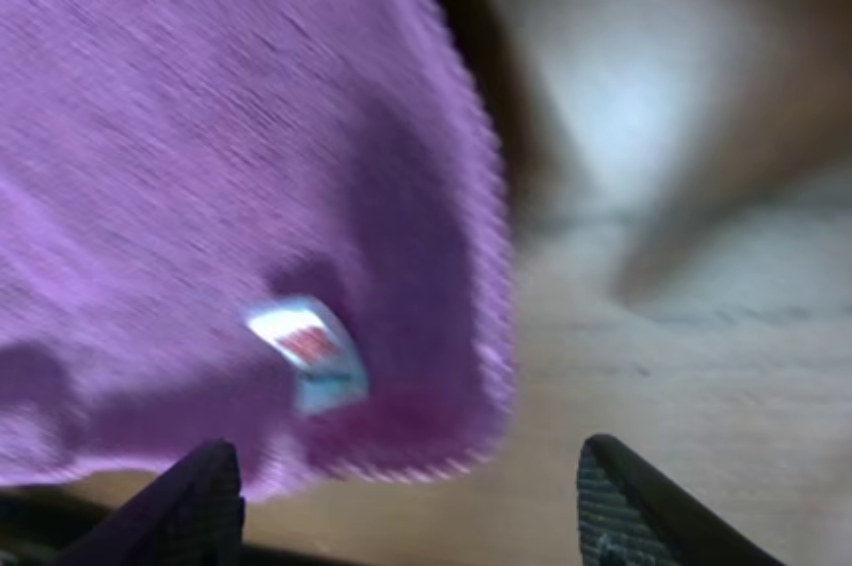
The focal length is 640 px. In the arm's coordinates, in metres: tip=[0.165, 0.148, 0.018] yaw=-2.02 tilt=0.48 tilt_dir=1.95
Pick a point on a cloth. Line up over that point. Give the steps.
Cloth: at (134, 128)
Where the gripper would land: (417, 441)
Offset right in the picture ≈ -0.061 m
Offset up in the picture ≈ 0.028 m
Picture right, in the arm's axes = (cos(yaw), sin(yaw)) = (cos(-2.02), sin(-2.02)) = (-0.434, -0.901)
Picture up, in the arm's axes = (-sin(yaw), cos(yaw)) = (0.901, -0.434)
Move = offset right × picture right + offset up × picture up = -0.061 × (-0.434, -0.901) + 0.028 × (0.901, -0.434) = (0.052, 0.043) m
Goal = tip + move = (0.165, 0.148) + (0.052, 0.043) = (0.217, 0.191) m
Distance to move = √(0.052² + 0.043²) = 0.067 m
Lined up before moving (within 0.02 m)? 0.067 ≥ 0.02, so no
